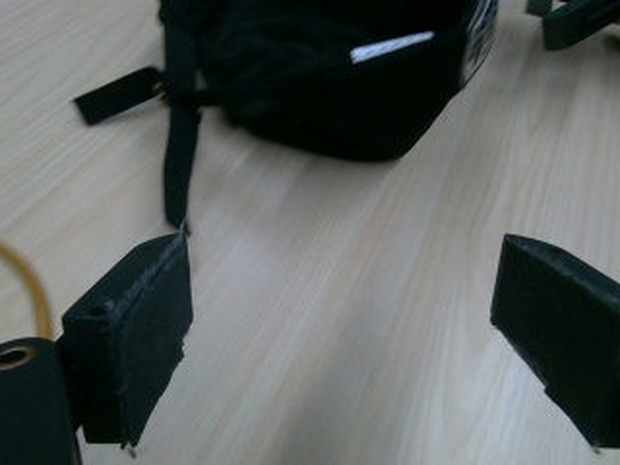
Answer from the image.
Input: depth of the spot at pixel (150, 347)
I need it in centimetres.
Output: 7.6
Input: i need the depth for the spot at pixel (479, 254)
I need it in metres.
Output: 0.209
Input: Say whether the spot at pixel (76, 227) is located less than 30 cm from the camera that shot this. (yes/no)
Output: Yes
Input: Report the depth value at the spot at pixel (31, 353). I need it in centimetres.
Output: 6.3
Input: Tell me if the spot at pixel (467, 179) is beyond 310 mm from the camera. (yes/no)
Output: No
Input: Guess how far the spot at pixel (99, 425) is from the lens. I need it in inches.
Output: 2.7
